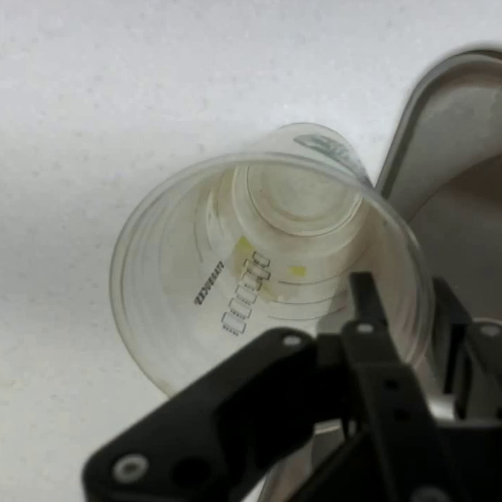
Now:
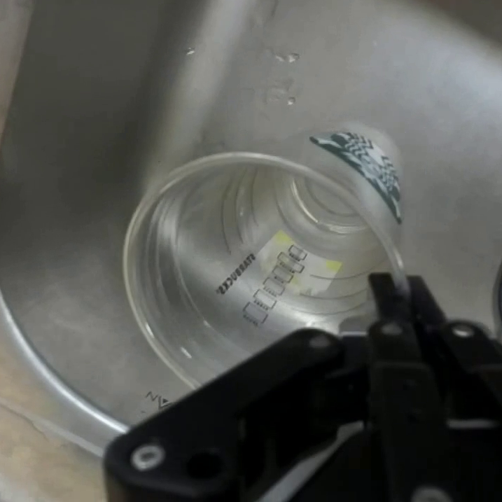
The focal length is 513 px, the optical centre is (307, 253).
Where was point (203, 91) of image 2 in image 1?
hidden
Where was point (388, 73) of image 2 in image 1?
[490, 243]
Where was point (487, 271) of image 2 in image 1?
out of view
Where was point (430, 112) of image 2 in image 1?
out of view
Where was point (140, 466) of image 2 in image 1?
on the gripper
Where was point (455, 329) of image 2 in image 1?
on the gripper
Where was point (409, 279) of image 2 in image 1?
on the gripper
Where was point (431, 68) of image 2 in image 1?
out of view
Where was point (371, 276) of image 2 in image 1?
on the gripper
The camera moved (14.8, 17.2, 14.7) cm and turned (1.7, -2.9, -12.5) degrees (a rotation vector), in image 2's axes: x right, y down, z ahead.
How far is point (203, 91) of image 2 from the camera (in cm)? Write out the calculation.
In image 1: hidden, so can't triangulate
Estimated depth ≈ 36.7 cm
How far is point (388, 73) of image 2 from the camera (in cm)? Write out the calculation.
In image 1: (490, 243)
Lens distortion: small
Corrected for the turn = (490, 243) rotated by (-1.7, 2.9, 12.5) degrees = (516, 302)
Disparity in y = 302 - 73 = 229 px
Pixels from centre = 302 - 253 = 49 px
Depth = (focal length × move down - pixels from centre × move ahead) / disparity = (513 × 17.2 - 49 × 14.7) / 229 = (8823.6 - 720.3) / 229 = 8103.3 / 229 = 35.4 cm
